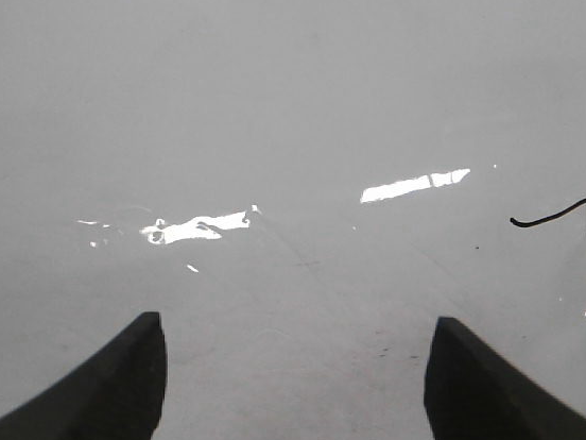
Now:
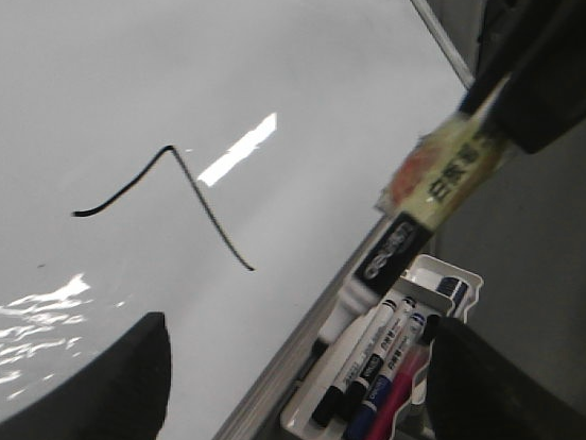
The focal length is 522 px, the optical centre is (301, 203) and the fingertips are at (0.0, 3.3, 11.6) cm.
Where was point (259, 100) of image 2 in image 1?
out of view
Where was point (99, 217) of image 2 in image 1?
[526, 230]
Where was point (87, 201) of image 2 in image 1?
[523, 214]
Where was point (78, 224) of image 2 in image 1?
[509, 229]
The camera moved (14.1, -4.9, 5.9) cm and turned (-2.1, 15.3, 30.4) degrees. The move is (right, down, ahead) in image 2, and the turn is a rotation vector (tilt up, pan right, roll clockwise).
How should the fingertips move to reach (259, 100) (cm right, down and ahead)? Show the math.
Match in image 1: out of view, so can't triangulate
Estimated depth ~ 35.3 cm
Right of the camera = (x - centre x) * depth / focal length = (259 - 301) * 35.3 / 522 = -2.8 cm
Down from the camera = (y - centre y) * depth / focal length = (100 - 203) * 35.3 / 522 = -7.0 cm
From the fingertips = (right, down, depth) - fingertips = (-2.8, -7.0, 35.3) - (0.0, 3.3, 11.6) = (-2.8, -10.3, 23.7) cm
Would the fingertips close on that exact spot? no
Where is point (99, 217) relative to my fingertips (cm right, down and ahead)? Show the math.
Match in image 1: (526, 230)
Lens distortion: small
Without the rotation = (526, 230) rotated by (2.1, -15.3, -30.4) degrees = (360, 136)
Parallax in x = 360 - 99 = 261 px
Pixels from centre = 360 - 301 = 59 px
Depth = (focal length * move right - pixels from centre * move ahead) / parallax = (522 * 14.1 - 59 * 5.9) / 261 = (7360.2 - 348.1) / 261 = 7012.1 / 261 = 26.9 cm
Right of the camera = (x - centre x) * depth / focal length = (99 - 301) * 26.9 / 522 = -10.4 cm
Down from the camera = (y - centre y) * depth / focal length = (217 - 203) * 26.9 / 522 = 0.7 cm
From the fingertips = (right, down, depth) - fingertips = (-10.4, 0.7, 26.9) - (0.0, 3.3, 11.6) = (-10.4, -2.6, 15.3) cm
Would the fingertips close on that exact spot? no
